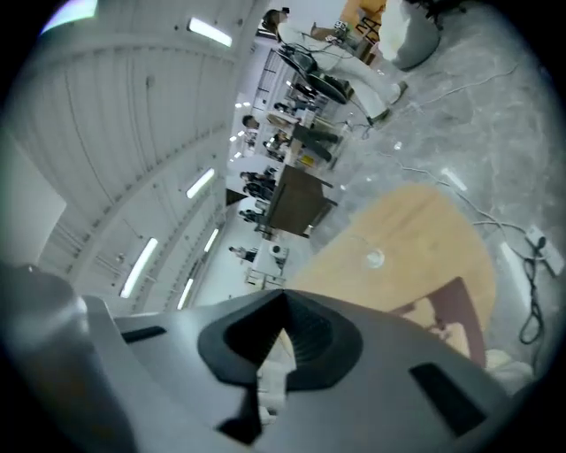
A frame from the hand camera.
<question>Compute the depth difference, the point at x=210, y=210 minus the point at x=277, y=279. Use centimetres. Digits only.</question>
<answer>152</answer>
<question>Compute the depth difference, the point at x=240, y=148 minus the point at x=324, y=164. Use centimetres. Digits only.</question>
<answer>150</answer>
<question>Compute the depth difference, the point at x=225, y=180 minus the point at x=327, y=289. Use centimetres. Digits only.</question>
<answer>352</answer>
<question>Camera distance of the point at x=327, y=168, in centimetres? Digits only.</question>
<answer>216</answer>
